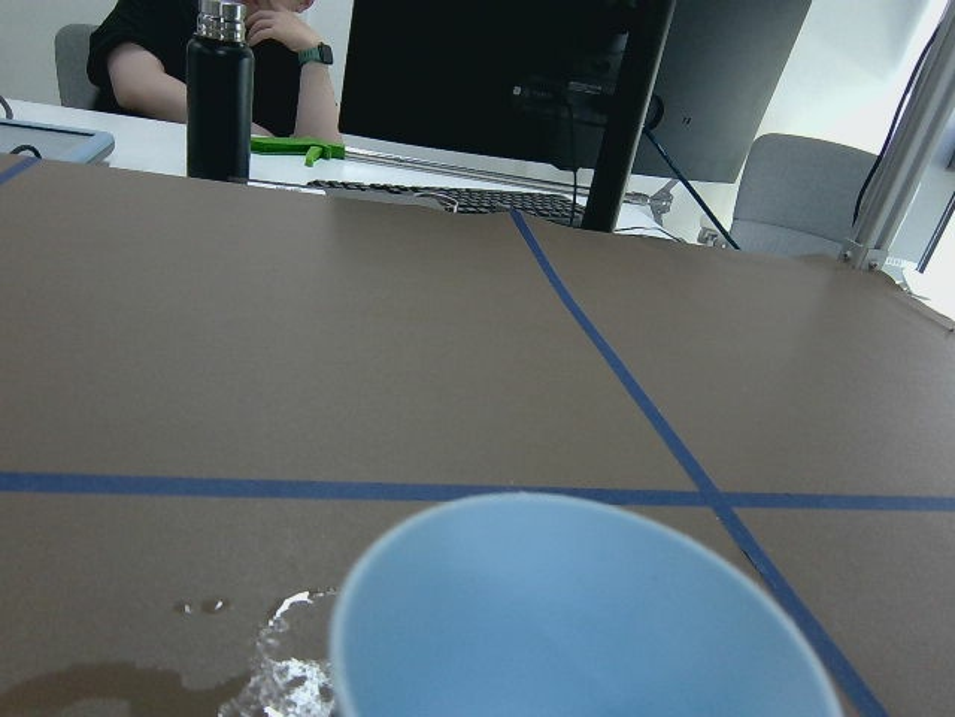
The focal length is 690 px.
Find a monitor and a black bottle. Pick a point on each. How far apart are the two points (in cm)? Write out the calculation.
Monitor: pixel (493, 78), depth ≈ 70.1 cm
Black bottle: pixel (220, 60), depth ≈ 73.3 cm
Offset across the image ≈ 29.2 cm
Depth offset = 73.3 - 70.1 = 3.2 cm
Straight-line distance = √(offset across the image² + depth offset²) = √(29.2² + 3.2²) = 29.4 cm
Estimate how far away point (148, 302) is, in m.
0.37
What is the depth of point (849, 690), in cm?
22.3
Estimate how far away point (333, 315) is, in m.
0.39
